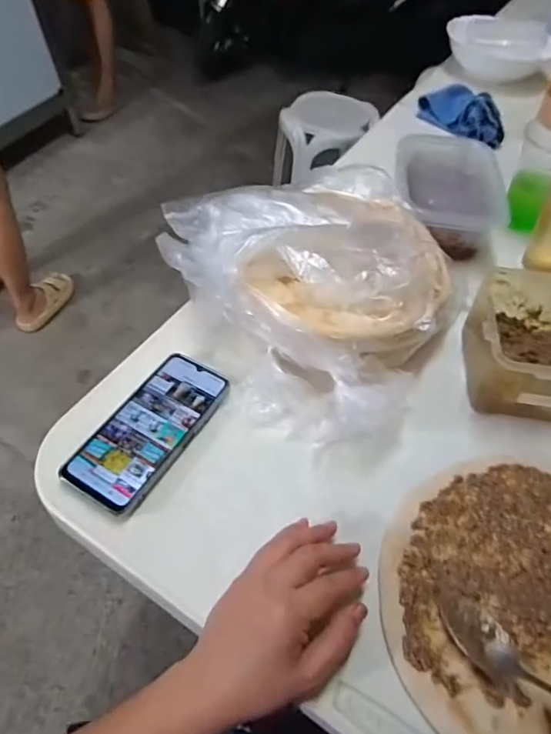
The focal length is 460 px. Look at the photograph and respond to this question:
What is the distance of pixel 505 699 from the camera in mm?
317

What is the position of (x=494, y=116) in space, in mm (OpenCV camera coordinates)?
(360, -412, 760)

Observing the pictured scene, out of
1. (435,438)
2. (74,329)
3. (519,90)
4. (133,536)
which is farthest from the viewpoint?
(74,329)

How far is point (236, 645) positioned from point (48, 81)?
7.350 ft

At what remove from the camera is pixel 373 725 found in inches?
12.45

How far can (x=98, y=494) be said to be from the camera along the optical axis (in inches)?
15.71

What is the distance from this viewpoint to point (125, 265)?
5.518 feet

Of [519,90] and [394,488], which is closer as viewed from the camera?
[394,488]

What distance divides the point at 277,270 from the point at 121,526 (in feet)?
0.96

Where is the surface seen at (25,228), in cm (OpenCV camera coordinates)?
(-99.3, -55.0, 183.2)

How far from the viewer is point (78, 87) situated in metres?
2.13

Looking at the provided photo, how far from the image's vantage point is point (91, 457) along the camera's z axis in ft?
1.38

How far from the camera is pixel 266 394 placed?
47.5 cm

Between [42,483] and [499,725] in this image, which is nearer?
[499,725]

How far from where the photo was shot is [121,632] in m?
0.97

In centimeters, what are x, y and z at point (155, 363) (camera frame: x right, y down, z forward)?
(-13.1, -0.4, 50.4)

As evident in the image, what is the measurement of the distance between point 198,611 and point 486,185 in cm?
62.8

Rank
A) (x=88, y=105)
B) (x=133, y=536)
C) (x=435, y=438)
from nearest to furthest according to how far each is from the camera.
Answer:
1. (x=133, y=536)
2. (x=435, y=438)
3. (x=88, y=105)

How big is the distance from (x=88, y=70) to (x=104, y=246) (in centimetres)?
106.6

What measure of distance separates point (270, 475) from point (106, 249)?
146.4 centimetres

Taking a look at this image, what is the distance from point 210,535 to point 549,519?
0.952 ft

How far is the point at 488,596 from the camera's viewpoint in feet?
1.18
